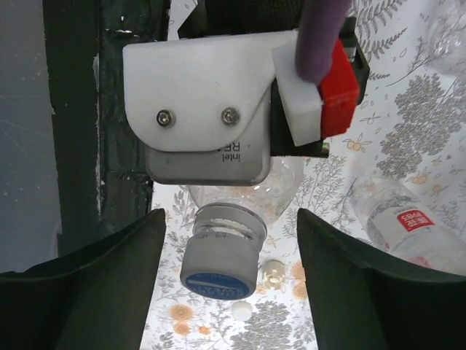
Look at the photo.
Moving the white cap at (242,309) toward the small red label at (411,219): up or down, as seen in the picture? up
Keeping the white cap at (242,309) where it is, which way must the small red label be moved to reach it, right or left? left
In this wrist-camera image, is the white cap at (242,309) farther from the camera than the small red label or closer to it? farther
